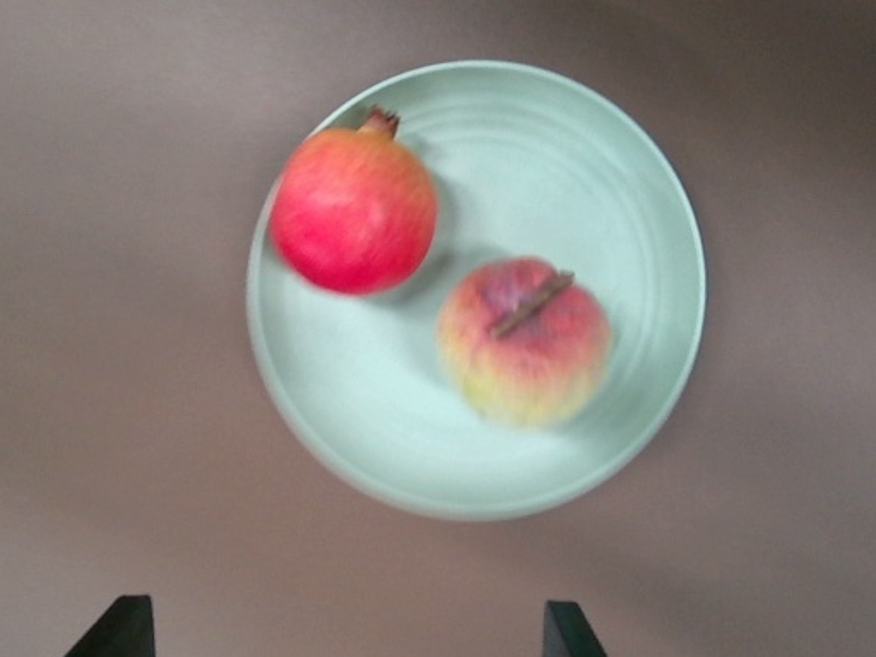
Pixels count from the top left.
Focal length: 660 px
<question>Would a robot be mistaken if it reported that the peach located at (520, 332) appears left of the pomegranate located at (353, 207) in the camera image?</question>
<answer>yes</answer>
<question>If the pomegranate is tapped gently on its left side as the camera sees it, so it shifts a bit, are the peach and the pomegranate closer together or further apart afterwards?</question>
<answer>closer together</answer>
